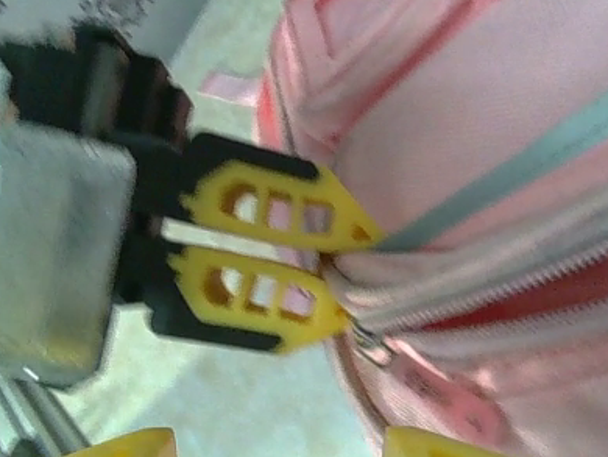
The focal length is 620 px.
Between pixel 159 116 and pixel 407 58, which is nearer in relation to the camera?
pixel 159 116

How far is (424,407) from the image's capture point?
156mm

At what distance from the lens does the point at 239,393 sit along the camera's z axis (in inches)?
15.02

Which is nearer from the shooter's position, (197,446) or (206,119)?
(197,446)

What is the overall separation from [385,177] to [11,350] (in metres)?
0.155

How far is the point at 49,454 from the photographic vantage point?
0.490m

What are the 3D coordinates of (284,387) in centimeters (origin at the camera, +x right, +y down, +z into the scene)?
(-1.2, 9.3, 35.9)

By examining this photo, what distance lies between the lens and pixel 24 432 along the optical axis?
53.2 centimetres

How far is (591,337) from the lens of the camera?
0.466ft

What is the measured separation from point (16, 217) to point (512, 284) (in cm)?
10.3

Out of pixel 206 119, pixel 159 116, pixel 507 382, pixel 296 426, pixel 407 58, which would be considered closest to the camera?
pixel 507 382

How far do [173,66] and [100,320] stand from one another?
632 millimetres

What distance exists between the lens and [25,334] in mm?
99

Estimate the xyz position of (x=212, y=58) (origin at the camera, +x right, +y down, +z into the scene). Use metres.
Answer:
(-0.096, -0.177, 0.635)

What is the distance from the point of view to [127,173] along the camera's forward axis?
0.105 meters

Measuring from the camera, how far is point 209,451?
375 millimetres

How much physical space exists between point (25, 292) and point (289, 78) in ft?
0.746

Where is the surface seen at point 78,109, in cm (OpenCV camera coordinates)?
(-5.9, -3.1, 15.9)

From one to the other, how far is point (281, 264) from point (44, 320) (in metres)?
0.084

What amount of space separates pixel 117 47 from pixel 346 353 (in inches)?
4.44

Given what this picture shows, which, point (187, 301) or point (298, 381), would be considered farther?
point (298, 381)

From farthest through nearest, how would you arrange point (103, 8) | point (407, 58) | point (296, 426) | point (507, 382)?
point (103, 8), point (296, 426), point (407, 58), point (507, 382)

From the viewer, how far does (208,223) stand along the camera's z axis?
167 millimetres
